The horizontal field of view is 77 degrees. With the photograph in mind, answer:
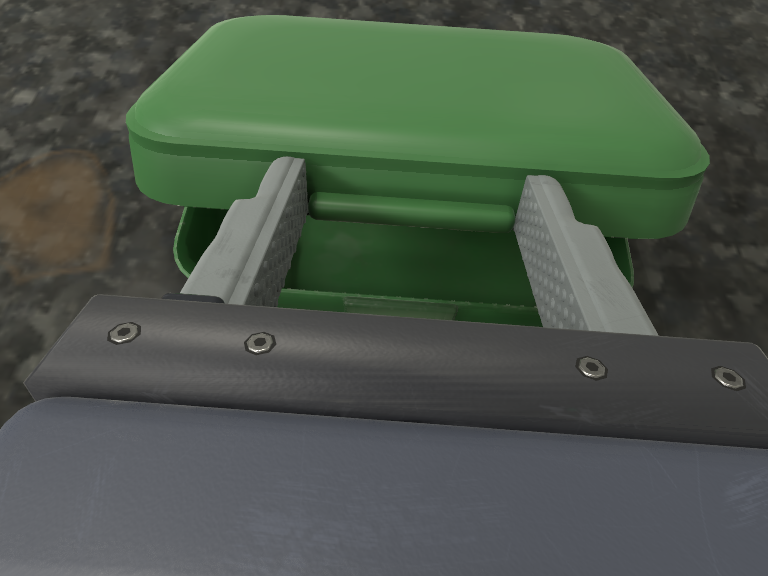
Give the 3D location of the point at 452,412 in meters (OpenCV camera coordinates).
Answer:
(0.009, 0.017, 0.065)

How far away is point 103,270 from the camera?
10.17 inches

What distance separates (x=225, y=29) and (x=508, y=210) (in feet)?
0.514

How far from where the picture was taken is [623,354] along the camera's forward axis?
75 mm

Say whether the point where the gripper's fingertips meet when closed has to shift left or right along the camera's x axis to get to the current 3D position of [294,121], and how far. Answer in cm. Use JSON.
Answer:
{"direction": "left", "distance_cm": 3.9}

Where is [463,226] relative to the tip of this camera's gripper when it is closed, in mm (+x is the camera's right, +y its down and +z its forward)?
(17, 11, 0)

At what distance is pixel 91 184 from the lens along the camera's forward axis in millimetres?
284

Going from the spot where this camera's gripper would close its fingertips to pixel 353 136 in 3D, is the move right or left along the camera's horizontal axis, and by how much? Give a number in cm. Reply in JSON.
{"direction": "left", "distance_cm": 2.0}

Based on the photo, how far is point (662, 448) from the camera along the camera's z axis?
0.062m

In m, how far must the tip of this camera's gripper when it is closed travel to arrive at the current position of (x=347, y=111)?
0.036

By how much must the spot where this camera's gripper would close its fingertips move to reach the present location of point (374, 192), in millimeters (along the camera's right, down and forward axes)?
(-13, -1, 1)

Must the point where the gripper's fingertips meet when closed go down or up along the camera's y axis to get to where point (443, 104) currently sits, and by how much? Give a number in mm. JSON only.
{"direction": "up", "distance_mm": 34}

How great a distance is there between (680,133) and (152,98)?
182mm

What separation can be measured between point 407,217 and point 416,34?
0.116 meters

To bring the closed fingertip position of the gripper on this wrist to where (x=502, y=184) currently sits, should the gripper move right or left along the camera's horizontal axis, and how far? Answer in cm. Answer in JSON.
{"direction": "right", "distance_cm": 2.9}

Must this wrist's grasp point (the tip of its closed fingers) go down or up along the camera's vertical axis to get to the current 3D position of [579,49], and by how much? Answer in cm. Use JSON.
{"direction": "up", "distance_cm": 7.8}

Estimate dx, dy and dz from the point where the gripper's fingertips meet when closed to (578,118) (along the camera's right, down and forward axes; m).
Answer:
(0.058, -0.028, 0.007)

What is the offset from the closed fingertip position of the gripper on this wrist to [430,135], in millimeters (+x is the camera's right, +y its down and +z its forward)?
(5, -18, -5)

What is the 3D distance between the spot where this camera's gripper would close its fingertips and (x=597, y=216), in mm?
63

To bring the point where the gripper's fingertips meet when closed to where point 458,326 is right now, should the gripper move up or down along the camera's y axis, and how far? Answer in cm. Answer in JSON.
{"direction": "down", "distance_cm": 3.8}
